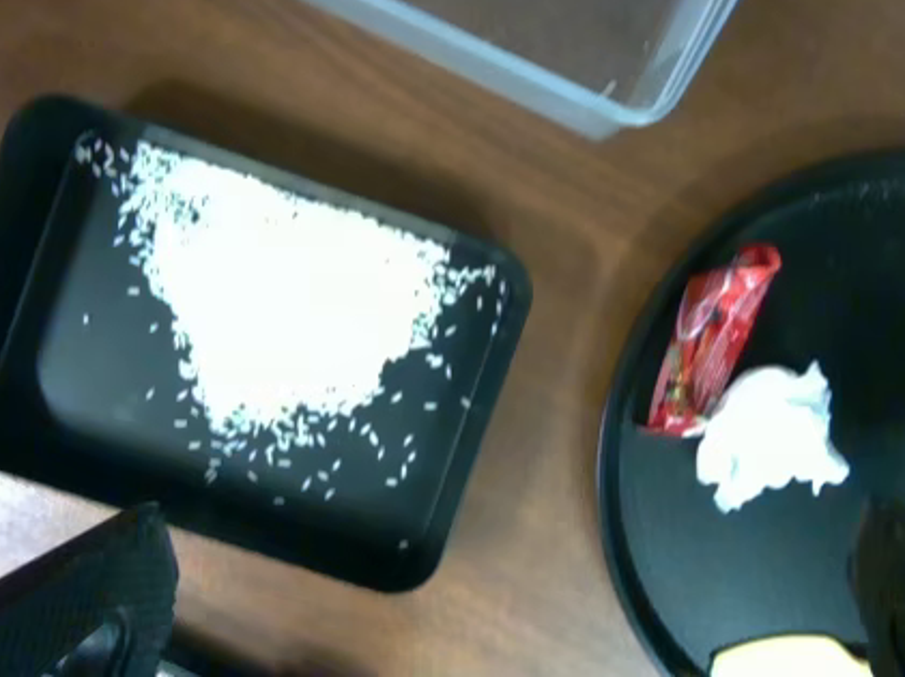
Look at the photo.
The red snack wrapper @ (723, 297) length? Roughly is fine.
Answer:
About 11cm.
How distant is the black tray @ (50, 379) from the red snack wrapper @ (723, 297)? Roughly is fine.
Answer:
About 36cm.
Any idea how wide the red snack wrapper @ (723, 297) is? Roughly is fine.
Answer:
About 4cm.
